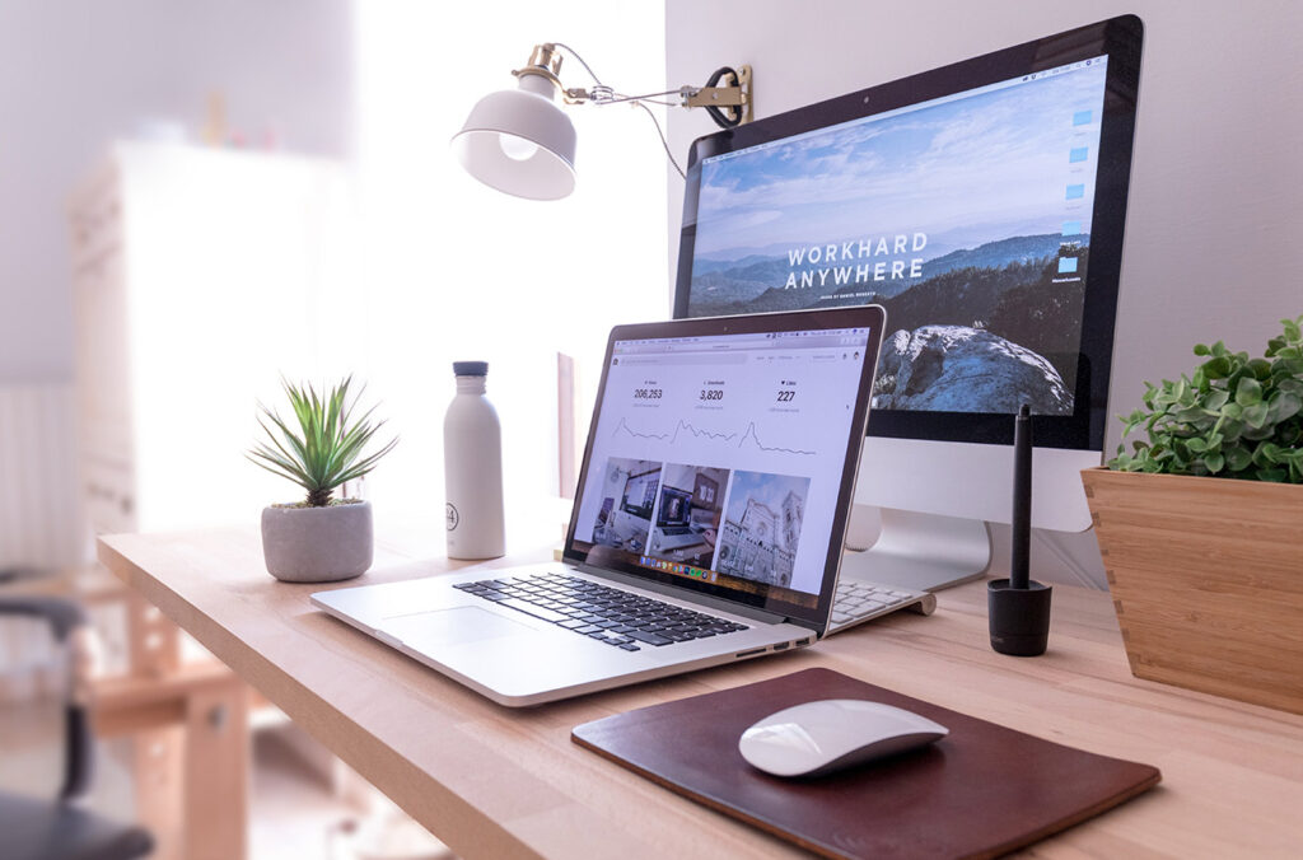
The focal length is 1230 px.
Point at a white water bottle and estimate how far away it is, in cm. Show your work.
Location: (472, 468)
Edges: (470, 361), (477, 556)
Apparent span = √((477 − 470)² + (556 − 361)²) = 195 px
Actual span ≈ 18.4 cm
Distance = focal length × actual span / apparent span = 1230 × 18.4 / 195 = 116.1 cm
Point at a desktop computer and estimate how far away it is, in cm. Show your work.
Location: (944, 274)
Edges: (929, 70), (965, 579)
Apparent span = √((965 − 929)² + (579 − 70)²) = 510 px
Actual span ≈ 42.5 cm
Distance = focal length × actual span / apparent span = 1230 × 42.5 / 510 = 102.5 cm
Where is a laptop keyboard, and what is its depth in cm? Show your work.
Location: (598, 610)
Edges: (452, 587), (745, 629)
Apparent span = √((745 − 452)² + (629 − 587)²) = 296 px
Actual span ≈ 21.8 cm
Distance = focal length × actual span / apparent span = 1230 × 21.8 / 296 = 90.6 cm
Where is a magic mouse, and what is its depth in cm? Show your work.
Location: (834, 735)
Edges: (738, 748), (948, 730)
Apparent span = √((948 − 738)² + (748 − 730)²) = 211 px
Actual span ≈ 11.1 cm
Distance = focal length × actual span / apparent span = 1230 × 11.1 / 211 = 64.7 cm
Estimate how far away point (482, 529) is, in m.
1.174
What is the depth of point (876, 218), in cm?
108.9
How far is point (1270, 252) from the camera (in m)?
1.020
